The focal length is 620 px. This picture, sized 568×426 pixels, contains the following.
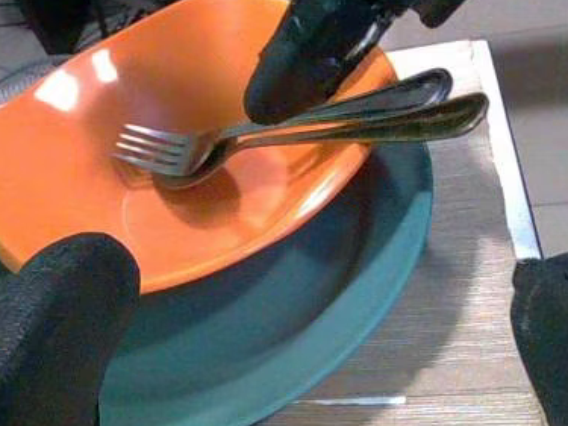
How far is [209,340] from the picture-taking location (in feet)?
0.84

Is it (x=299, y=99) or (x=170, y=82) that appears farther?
(x=170, y=82)

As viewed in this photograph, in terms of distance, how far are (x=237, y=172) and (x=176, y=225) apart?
0.04 meters

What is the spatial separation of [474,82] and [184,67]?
6.09 inches

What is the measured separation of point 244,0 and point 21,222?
0.502ft

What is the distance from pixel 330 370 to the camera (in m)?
0.22

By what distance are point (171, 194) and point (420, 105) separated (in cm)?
14.5

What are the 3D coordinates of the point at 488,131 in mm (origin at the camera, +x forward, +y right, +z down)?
(308, 100, -40)

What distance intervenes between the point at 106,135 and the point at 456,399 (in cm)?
21.0

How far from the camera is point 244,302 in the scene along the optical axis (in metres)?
0.26

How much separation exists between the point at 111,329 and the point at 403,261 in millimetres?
160

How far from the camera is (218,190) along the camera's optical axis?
308 mm

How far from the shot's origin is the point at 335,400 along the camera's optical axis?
240mm

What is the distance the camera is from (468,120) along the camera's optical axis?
0.20 meters

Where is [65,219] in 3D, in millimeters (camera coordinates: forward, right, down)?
(287, -102, 3)

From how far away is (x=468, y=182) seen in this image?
11.41 inches

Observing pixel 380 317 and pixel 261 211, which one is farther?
pixel 261 211

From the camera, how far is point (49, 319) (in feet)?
0.23

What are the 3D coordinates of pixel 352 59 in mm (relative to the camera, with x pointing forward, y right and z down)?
(235, 26, -58)

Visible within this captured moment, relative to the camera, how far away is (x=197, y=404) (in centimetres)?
23.0
